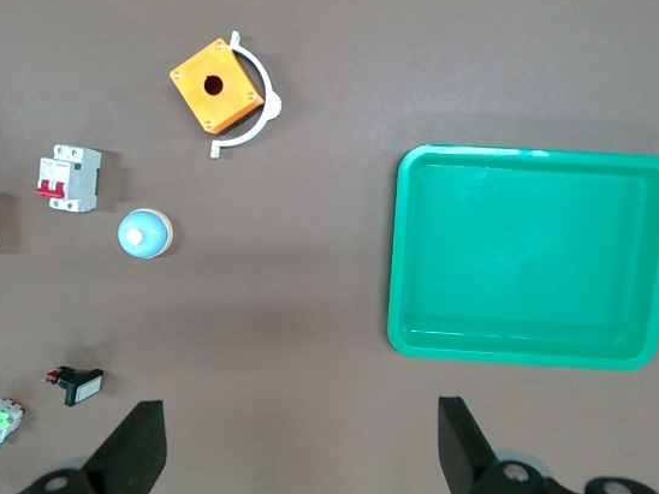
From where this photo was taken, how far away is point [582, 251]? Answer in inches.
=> It's roughly 22.5 inches from the lens.
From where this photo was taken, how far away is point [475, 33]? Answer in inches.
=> It's roughly 21.2 inches from the lens.
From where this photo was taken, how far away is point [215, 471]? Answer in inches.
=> It's roughly 25.7 inches from the lens.
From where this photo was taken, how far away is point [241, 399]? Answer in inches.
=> It's roughly 24.9 inches from the lens.
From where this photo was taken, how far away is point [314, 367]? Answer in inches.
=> It's roughly 24.3 inches from the lens.
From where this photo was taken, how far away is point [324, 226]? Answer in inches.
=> It's roughly 23.1 inches from the lens.
